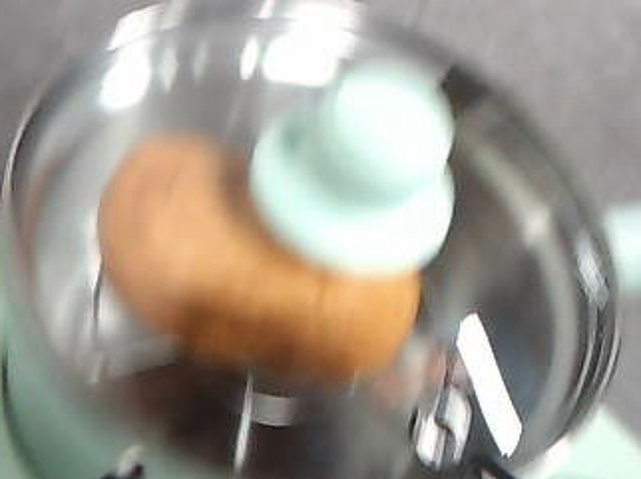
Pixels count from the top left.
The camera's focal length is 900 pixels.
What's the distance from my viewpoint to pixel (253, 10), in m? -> That's 0.264 metres.
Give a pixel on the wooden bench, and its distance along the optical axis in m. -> I can't answer that: there isn't a wooden bench in the photo.
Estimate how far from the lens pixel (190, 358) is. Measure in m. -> Roughly 0.230 metres.
